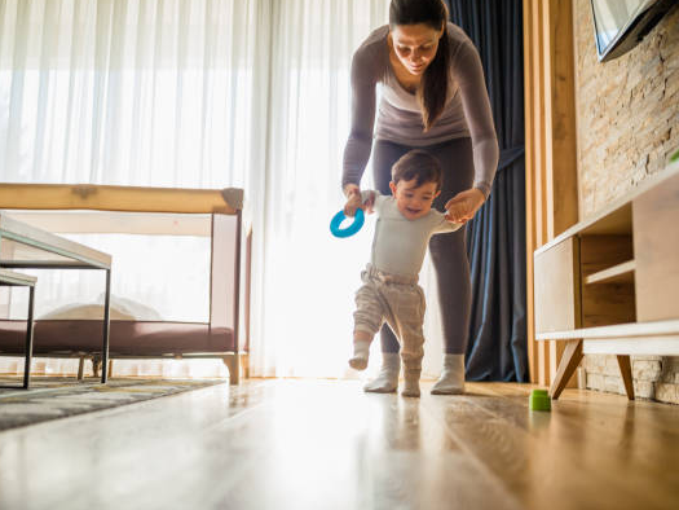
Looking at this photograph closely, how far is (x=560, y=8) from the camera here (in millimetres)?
2968

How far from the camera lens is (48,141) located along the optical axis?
387 cm

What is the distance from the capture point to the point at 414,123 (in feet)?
6.75

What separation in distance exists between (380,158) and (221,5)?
233cm

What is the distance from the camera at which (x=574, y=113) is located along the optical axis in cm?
289

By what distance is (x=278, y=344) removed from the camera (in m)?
3.58

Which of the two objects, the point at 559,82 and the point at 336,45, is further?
the point at 336,45

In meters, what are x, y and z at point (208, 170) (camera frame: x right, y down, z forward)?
(-0.76, -0.49, 3.74)

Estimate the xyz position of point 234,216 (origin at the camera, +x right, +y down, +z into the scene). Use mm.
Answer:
(-437, -159, 2696)

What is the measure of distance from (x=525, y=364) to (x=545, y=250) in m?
1.19

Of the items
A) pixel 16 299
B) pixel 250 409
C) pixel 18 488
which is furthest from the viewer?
pixel 16 299

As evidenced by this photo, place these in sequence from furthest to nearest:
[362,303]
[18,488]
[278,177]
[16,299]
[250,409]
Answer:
[278,177]
[16,299]
[362,303]
[250,409]
[18,488]

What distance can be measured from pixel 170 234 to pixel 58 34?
6.37 ft

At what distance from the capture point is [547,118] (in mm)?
2963

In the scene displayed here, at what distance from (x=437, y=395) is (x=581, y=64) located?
1.70m

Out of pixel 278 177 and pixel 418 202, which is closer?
pixel 418 202

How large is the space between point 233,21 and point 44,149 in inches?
53.7

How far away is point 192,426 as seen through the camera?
113cm

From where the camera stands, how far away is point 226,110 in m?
3.82

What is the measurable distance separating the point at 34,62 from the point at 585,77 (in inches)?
126

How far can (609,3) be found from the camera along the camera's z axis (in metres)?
2.14

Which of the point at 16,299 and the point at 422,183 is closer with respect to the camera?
the point at 422,183

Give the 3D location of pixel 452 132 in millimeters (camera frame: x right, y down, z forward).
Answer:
(361, -391, 2058)
